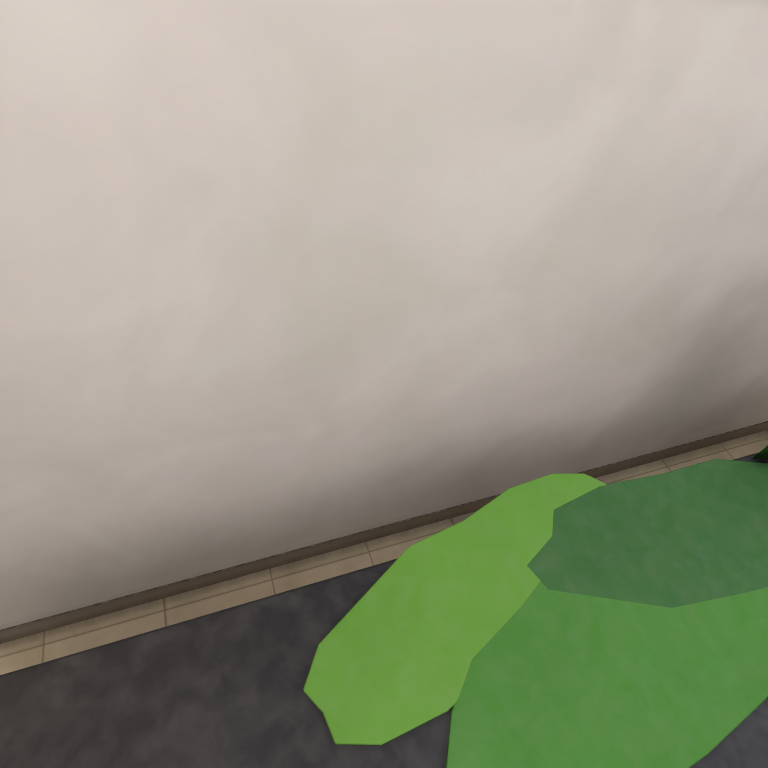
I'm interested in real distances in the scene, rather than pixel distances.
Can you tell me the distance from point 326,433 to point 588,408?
83.8 cm

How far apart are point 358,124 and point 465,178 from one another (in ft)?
0.678

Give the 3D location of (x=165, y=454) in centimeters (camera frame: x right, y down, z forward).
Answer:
(-45.7, 14.7, 110.3)

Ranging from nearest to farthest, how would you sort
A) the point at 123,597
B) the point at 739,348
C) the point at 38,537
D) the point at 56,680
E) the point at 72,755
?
the point at 72,755
the point at 56,680
the point at 38,537
the point at 123,597
the point at 739,348

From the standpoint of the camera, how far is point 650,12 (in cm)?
73.9

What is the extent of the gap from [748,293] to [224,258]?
4.451 feet

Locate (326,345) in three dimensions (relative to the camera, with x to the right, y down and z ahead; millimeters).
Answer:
(-111, -74, 1020)

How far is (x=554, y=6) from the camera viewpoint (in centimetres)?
69.0

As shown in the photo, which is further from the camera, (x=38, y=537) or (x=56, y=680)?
(x=38, y=537)

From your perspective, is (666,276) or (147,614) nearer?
(666,276)

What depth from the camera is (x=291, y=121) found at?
0.688 meters

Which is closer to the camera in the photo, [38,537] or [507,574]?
[507,574]

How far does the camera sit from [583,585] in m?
0.943

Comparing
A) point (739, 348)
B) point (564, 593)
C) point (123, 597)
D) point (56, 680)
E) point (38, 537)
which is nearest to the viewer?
point (56, 680)

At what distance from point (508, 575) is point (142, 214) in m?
0.822

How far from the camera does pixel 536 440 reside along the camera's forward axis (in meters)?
1.647

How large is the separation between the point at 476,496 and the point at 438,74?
1.395 meters

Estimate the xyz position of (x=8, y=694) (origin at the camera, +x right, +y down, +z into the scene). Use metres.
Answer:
(-0.531, 0.439, 0.746)

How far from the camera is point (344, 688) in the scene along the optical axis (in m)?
0.793

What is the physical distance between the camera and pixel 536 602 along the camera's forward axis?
0.913 meters

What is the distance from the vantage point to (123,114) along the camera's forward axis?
619mm

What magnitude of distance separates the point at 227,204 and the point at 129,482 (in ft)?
2.257

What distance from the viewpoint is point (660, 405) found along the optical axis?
5.786ft
